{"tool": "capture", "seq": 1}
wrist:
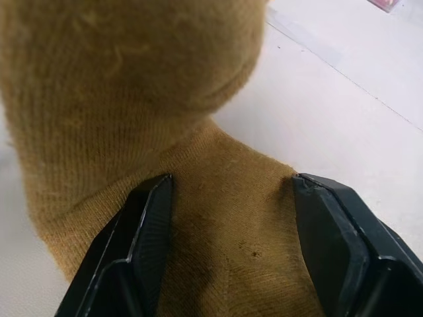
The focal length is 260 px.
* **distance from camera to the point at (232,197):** 0.100 m.
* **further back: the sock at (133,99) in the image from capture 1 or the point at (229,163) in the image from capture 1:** The point at (229,163) in the image from capture 1.
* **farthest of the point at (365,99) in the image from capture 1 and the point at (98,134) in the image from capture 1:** The point at (365,99) in the image from capture 1.
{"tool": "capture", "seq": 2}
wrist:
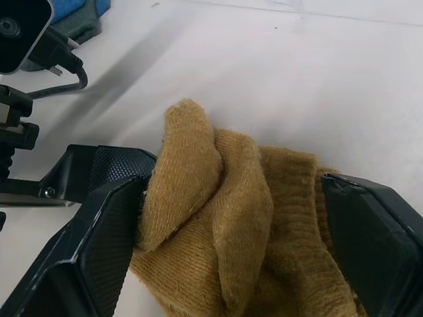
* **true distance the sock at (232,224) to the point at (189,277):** 0.022 m.
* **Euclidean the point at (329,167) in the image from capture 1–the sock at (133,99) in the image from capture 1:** 0.109 m.
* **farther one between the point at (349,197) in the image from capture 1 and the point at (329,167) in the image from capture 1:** The point at (329,167) in the image from capture 1.
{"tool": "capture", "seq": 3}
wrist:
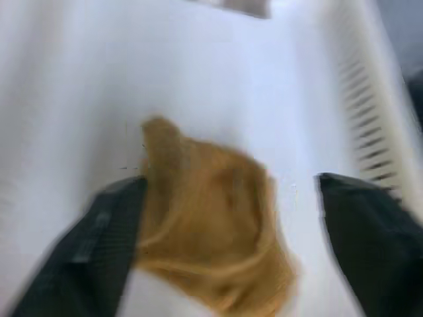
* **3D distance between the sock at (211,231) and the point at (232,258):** 0.016 m.
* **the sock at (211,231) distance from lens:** 0.127 m.
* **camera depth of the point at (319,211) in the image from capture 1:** 0.074 m.
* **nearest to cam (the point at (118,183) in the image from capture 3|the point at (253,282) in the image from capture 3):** The point at (118,183) in the image from capture 3.
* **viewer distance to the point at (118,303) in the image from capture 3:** 0.072 m.
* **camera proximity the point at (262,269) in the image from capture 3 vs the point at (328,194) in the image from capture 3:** The point at (328,194) in the image from capture 3.
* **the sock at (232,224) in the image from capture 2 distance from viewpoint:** 0.088 m.
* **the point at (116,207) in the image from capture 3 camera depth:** 0.070 m.
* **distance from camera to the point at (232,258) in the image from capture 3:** 0.121 m.
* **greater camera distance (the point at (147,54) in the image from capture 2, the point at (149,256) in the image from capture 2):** The point at (147,54) in the image from capture 2.
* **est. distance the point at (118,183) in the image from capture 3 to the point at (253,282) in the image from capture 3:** 0.086 m.
